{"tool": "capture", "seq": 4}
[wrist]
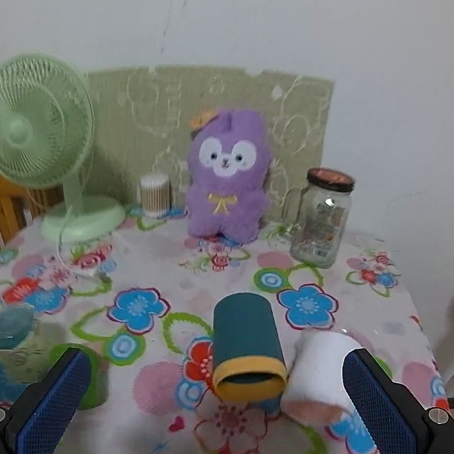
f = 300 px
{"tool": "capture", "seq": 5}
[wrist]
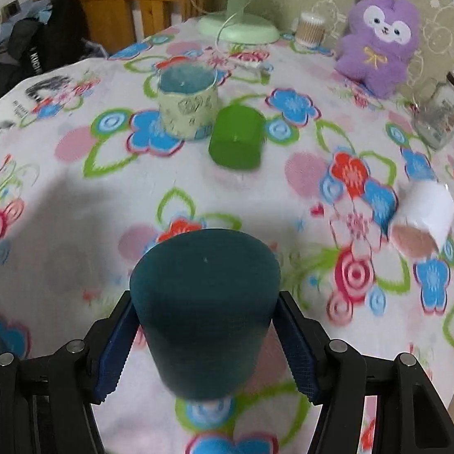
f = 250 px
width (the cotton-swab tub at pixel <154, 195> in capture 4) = 0.060 m.
